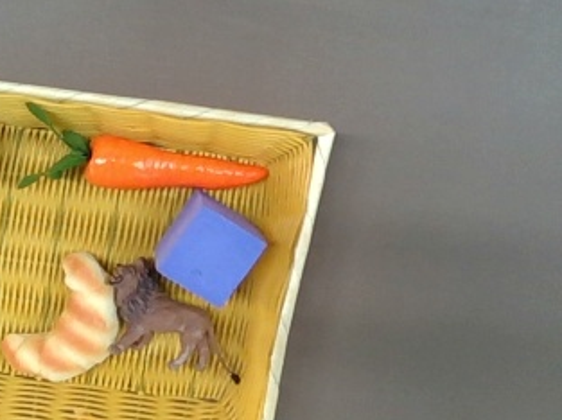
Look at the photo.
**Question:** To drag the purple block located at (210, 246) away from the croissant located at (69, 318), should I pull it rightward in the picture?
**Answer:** yes

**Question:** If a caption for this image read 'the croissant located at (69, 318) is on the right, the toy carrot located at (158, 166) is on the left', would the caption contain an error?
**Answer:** yes

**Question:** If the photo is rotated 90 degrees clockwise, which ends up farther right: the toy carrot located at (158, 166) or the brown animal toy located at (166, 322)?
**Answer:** the toy carrot

